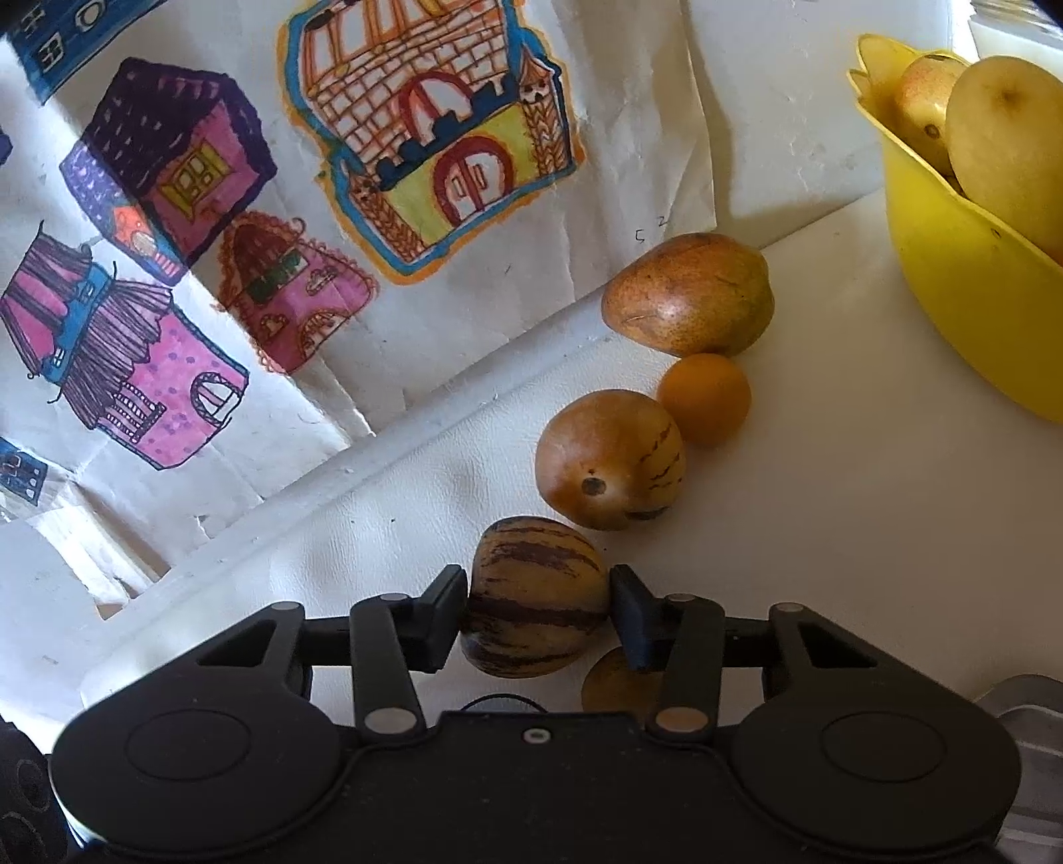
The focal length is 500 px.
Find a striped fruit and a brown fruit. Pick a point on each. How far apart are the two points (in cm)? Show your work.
Striped fruit: at (535, 595), depth: about 11.8 cm
Brown fruit: at (610, 460), depth: about 15.1 cm
Difference in the image plane: about 4.0 cm
Depth difference = 15.1 - 11.8 = 3.3 cm
Distance = sqrt(difference in the image plane^2 + depth difference^2) = sqrt(4.0^2 + 3.3^2) = 5.2 cm
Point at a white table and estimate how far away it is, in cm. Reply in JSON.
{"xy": [831, 498], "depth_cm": 15.5}
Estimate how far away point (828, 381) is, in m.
0.17
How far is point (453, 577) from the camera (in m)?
0.12
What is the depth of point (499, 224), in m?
0.16
